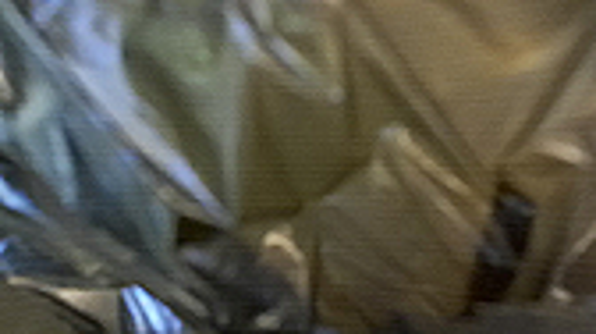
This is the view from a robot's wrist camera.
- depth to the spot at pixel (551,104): 0.104 m
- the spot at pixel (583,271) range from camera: 0.114 m
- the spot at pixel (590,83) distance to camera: 0.108 m
